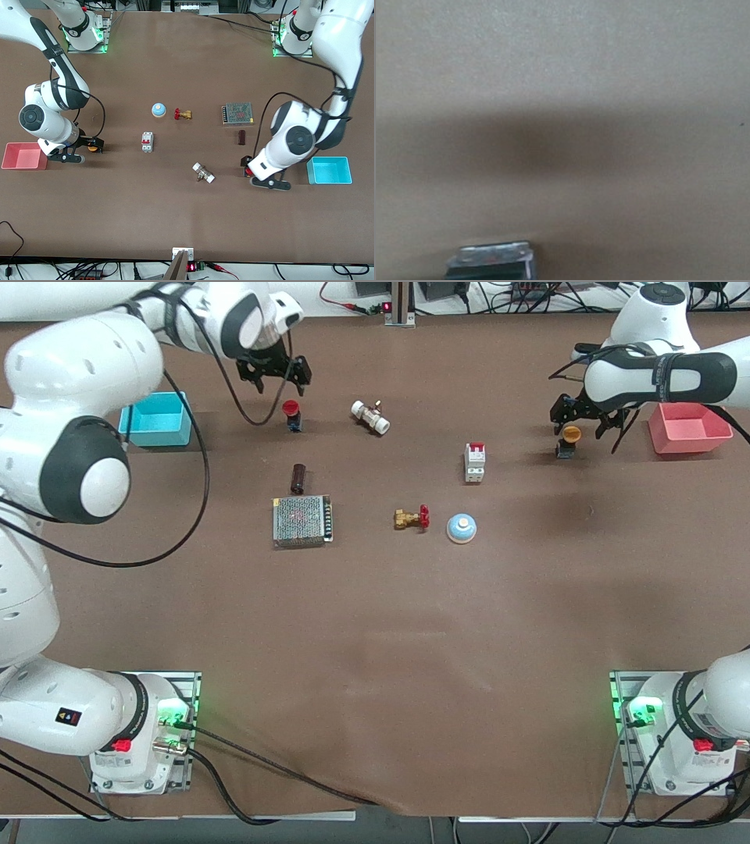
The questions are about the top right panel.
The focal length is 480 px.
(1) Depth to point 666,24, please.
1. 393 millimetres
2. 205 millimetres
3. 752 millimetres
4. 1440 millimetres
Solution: 2
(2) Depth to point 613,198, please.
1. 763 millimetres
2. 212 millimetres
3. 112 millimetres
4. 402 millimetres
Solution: 2
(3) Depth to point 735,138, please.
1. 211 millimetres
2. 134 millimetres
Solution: 1
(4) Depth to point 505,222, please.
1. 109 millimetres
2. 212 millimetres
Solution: 2
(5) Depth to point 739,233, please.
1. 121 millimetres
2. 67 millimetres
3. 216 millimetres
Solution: 3
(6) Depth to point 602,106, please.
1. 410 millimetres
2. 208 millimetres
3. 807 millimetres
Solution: 2
